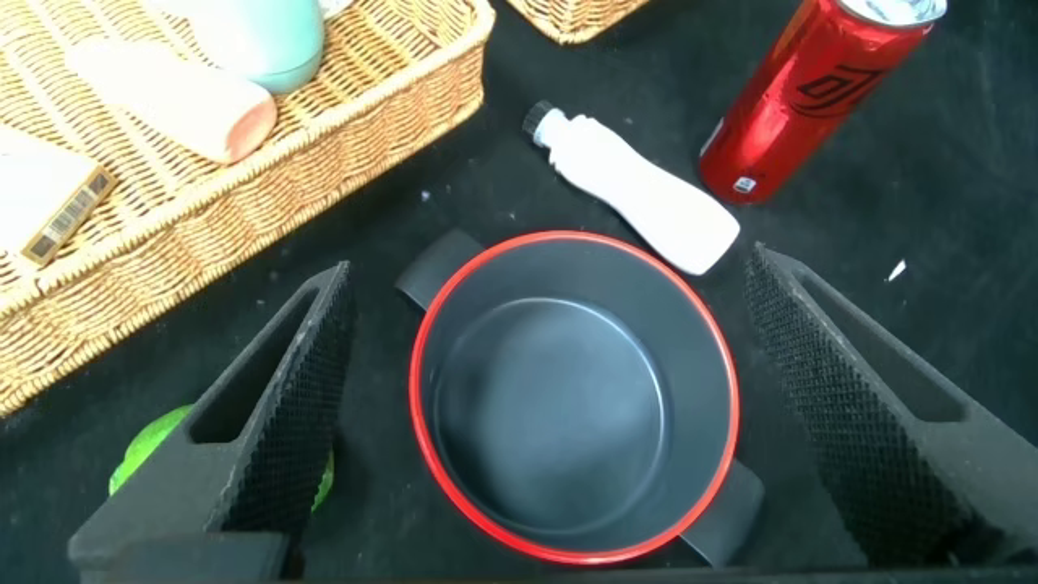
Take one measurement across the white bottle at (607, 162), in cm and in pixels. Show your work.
Actual size ≈ 14.9 cm
Opposite edges: (537, 106), (722, 255)
Size in the image = √((722 - 537)² + (255 - 106)²) = 238 px
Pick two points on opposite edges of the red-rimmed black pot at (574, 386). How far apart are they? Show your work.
Actual size ≈ 14.3 cm
Opposite edges: (409, 398), (737, 398)
Size in the image = 737 - 409 = 328 px
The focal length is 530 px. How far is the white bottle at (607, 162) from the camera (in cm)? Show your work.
Depth = focal length · actual size / size in the image = 530 · 14.9 / 238 = 33.2 cm
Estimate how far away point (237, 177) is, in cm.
25.0
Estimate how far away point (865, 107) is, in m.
0.413
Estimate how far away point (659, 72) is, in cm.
40.3
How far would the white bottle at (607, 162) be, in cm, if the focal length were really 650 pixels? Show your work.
Depth = focal length · actual size / size in the image = 650 · 14.9 / 238 = 40.7 cm
